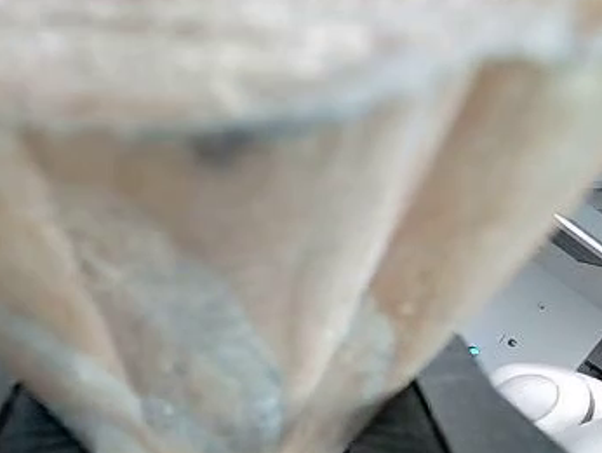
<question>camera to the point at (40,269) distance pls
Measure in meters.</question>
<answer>It's about 0.043 m away.</answer>
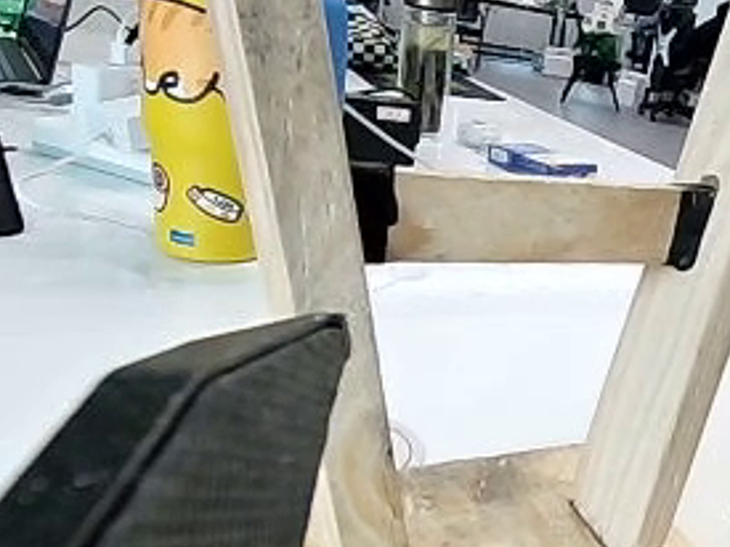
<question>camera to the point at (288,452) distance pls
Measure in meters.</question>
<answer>It's about 0.087 m away.</answer>
